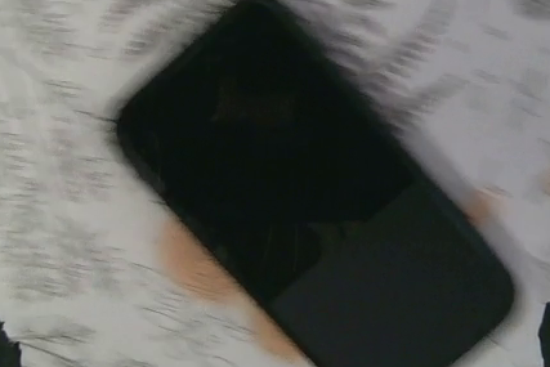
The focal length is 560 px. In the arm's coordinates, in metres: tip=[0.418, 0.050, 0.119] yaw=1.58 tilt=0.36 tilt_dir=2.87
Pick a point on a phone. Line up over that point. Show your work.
Phone: pixel (256, 141)
Going straight down, the gripper lands at: (255, 216)
Gap right in the image: about 0.001 m
Gap up in the image: about 0.026 m
Image right, in the arm's axes = (cos(yaw), sin(yaw)) = (cos(1.58), sin(1.58)) = (-0.009, 1.000)
Image up, in the arm's axes = (-sin(yaw), cos(yaw)) = (-1.000, -0.009)
Move = gap right * image right + gap up * image up = 0.001 * (-0.009, 1.000) + 0.026 * (-1.000, -0.009) = (-0.026, 0.001) m
New position = tip + move = (0.418, 0.050) + (-0.026, 0.001) = (0.392, 0.051) m
Distance to move = sqrt((-0.026)^2 + 0.001^2) = 0.026 m
Already lined up (within 0.02 m)? 0.026 >= 0.02, so no
